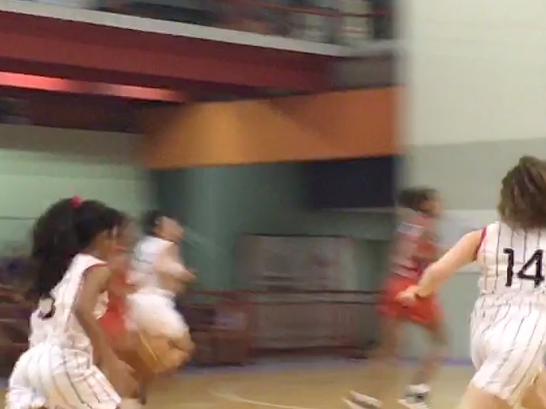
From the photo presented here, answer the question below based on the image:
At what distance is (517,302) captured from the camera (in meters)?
6.64

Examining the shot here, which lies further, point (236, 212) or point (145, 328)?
point (236, 212)

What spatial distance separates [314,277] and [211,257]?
5.56 feet

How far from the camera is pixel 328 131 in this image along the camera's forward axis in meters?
21.7

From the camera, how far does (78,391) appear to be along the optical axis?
6.18 metres

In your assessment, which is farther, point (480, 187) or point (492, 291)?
point (480, 187)

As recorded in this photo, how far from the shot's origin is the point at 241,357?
847 inches

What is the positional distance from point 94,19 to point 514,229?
1239 centimetres

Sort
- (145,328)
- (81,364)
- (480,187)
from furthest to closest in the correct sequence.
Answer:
1. (480,187)
2. (145,328)
3. (81,364)

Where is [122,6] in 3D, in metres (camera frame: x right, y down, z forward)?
(-2.05, -2.70, 21.16)

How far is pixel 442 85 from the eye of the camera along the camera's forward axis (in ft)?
69.2

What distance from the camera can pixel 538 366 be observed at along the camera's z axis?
6598 mm

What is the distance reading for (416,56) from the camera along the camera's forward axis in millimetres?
21219

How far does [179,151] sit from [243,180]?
2.14m

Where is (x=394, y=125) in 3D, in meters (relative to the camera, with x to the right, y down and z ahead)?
(1.68, -1.10, 21.34)

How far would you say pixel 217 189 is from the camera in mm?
24638

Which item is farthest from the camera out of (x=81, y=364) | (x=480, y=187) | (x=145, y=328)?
(x=480, y=187)

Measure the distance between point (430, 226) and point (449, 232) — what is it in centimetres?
903

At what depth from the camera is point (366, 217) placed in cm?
2600

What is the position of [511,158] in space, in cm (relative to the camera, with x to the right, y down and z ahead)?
(315, -61, 2029)

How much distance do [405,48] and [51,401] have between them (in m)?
15.5

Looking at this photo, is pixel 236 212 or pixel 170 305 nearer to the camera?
pixel 170 305

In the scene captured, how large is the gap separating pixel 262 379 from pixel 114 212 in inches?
478
